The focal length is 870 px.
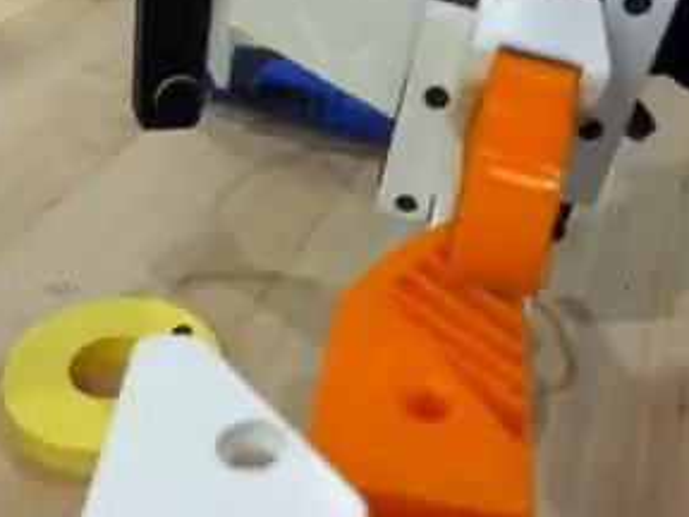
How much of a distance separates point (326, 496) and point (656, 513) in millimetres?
265

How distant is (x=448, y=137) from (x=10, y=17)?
1.716ft

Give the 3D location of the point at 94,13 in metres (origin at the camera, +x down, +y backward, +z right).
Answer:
(-0.196, -0.695, -0.200)

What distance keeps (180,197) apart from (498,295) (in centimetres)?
34.2

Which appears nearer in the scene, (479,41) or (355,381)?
(355,381)

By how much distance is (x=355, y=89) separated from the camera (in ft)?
0.978

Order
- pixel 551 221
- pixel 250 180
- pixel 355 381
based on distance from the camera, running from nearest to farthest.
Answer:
pixel 355 381 → pixel 551 221 → pixel 250 180

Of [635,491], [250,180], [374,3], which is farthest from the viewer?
[250,180]

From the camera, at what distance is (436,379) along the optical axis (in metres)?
0.161

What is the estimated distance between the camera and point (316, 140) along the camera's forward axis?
56.0 centimetres

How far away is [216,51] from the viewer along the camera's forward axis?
13.52 inches

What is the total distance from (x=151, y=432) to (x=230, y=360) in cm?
26.5

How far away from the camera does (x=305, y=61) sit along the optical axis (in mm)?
307

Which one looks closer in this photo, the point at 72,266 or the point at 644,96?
the point at 72,266

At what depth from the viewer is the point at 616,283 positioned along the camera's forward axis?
46.4 centimetres

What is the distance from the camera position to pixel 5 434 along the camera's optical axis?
1.171 ft

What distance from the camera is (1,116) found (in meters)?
0.555

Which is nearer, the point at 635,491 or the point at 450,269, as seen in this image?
the point at 450,269

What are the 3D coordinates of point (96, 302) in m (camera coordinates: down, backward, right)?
(0.020, -0.399, -0.112)

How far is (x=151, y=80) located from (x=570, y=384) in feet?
0.750

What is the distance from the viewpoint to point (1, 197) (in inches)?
19.15

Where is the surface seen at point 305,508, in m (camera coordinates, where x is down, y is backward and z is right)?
(0.035, -0.123, -0.005)

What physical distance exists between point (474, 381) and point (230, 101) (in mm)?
451
